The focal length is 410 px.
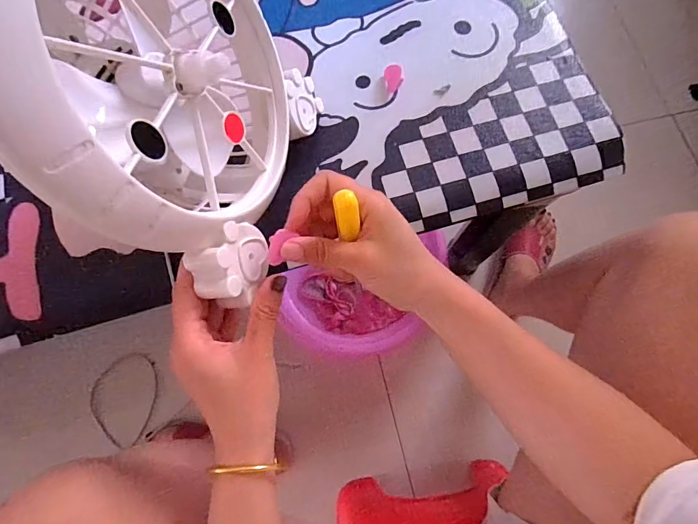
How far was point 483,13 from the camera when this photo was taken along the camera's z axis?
1.508 feet

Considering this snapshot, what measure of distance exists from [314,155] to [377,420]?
54.4 cm

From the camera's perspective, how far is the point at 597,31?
1.14 m

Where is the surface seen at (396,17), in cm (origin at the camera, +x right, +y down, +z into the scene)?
(5.3, -27.2, 45.8)

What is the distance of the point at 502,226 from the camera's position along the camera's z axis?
727 millimetres

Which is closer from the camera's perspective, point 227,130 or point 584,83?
point 227,130

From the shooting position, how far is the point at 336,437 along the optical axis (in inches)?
29.88

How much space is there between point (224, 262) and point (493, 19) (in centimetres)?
40.6

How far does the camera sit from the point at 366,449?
75.7cm

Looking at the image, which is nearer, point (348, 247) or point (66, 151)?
point (66, 151)

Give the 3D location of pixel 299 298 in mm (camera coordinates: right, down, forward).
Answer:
(-94, 69, 782)

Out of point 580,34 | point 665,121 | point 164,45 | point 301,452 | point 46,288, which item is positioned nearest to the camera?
point 164,45

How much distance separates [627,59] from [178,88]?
49.55 inches

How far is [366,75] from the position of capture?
0.44m

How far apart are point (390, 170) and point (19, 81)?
0.30 metres

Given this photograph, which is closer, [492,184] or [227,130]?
[227,130]

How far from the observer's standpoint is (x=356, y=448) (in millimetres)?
757

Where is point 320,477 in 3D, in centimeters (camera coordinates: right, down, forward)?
(-5.0, 38.4, 73.6)

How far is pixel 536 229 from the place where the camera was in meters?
0.79

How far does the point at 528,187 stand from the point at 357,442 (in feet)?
1.84

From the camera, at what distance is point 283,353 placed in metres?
0.77

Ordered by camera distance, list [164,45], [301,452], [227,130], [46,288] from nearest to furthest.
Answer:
1. [164,45]
2. [227,130]
3. [46,288]
4. [301,452]

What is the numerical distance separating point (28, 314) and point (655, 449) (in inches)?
20.40
